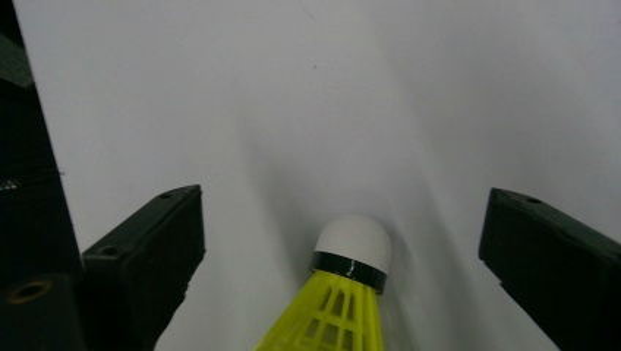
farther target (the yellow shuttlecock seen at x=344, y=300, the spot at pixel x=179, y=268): the yellow shuttlecock seen at x=344, y=300
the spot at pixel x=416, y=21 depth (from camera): 13.4 cm
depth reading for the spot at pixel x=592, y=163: 11.6 cm
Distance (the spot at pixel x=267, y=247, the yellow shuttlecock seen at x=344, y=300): 4.5 cm
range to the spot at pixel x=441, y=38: 13.2 cm
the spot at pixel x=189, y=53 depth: 15.1 cm
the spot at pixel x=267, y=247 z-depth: 13.3 cm
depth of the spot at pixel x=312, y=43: 14.1 cm
